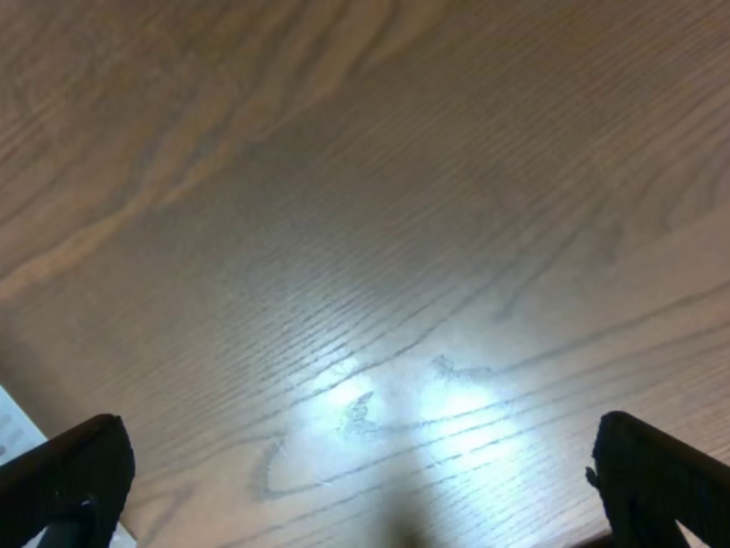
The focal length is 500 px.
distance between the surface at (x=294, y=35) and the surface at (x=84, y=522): 26 cm.
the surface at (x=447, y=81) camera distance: 28 cm.
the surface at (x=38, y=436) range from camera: 36 cm.
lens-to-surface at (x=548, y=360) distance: 33 cm.
